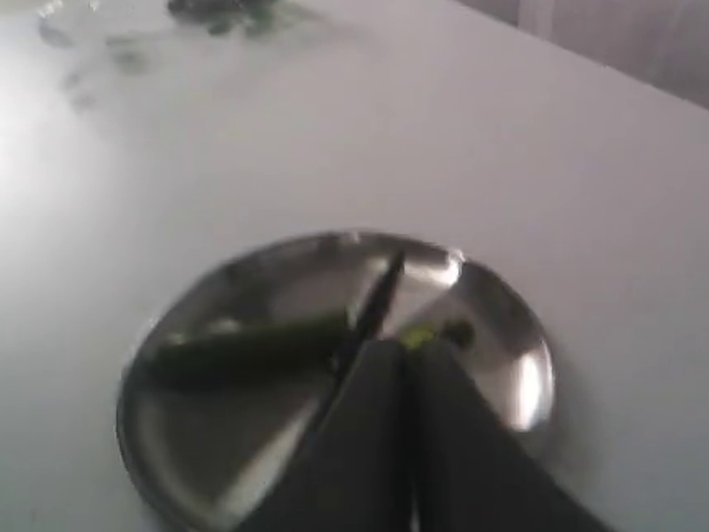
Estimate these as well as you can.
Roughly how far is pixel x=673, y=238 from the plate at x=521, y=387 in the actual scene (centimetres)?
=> 20.6
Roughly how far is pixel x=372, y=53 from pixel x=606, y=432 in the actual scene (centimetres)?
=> 52.1
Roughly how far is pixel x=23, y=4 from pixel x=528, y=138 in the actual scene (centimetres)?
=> 65.6
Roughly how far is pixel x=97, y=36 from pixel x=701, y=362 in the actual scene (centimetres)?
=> 71.7
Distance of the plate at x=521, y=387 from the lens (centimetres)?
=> 48.6
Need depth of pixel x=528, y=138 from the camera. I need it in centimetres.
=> 71.6
